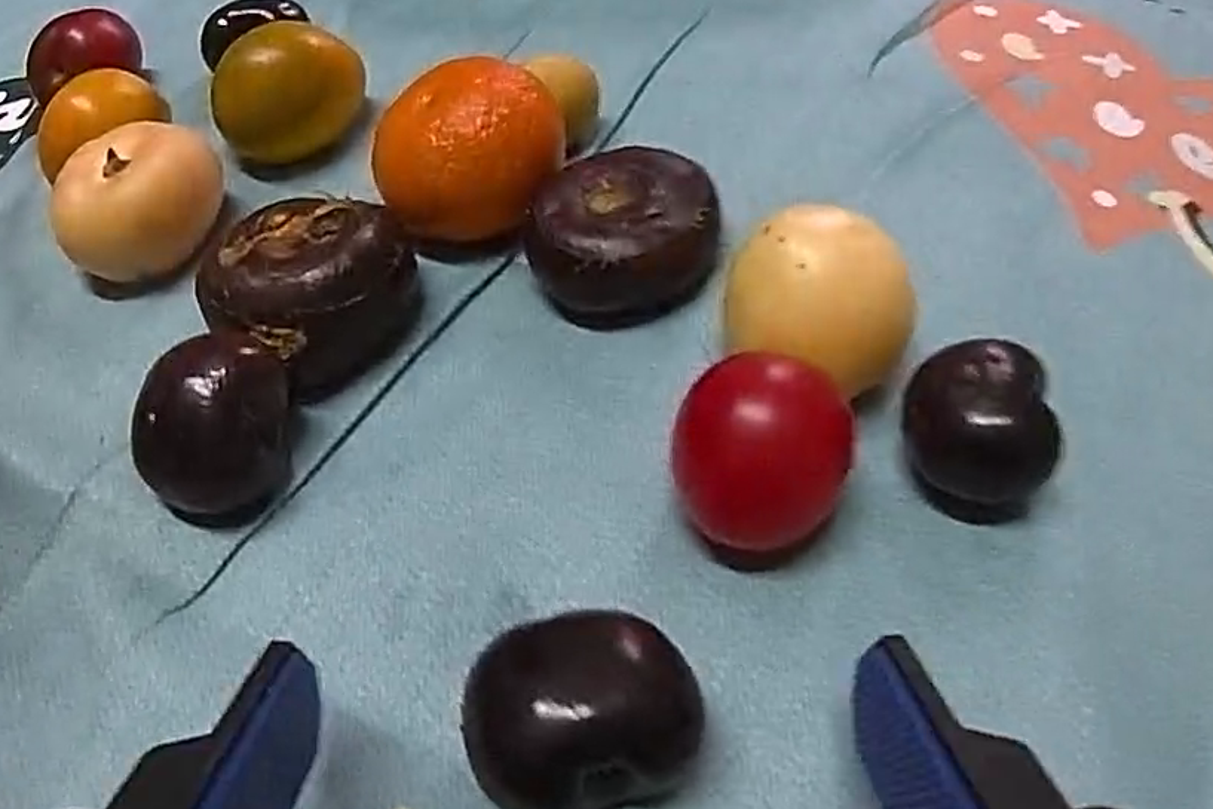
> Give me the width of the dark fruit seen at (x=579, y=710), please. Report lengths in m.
0.032 m.
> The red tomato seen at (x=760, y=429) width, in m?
0.028 m.
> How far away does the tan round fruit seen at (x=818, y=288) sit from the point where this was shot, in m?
0.153 m.
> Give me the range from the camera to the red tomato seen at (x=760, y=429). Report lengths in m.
0.138 m.
